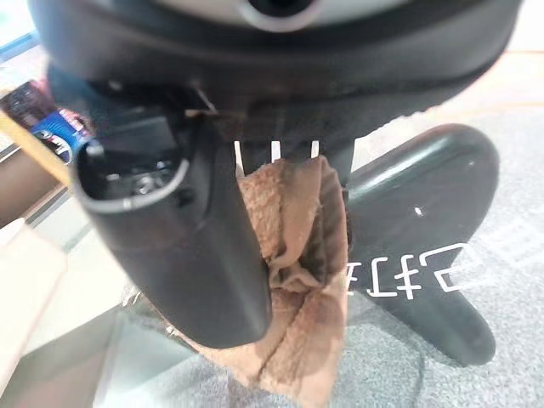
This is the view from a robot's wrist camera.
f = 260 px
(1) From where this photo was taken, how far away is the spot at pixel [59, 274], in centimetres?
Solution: 28.7
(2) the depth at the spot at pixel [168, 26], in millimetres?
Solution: 40
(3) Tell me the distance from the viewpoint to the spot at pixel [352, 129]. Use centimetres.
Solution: 6.3
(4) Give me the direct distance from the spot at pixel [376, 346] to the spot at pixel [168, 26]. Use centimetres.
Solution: 48.6
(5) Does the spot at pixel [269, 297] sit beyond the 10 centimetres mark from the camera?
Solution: No.
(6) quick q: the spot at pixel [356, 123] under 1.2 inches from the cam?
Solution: No.
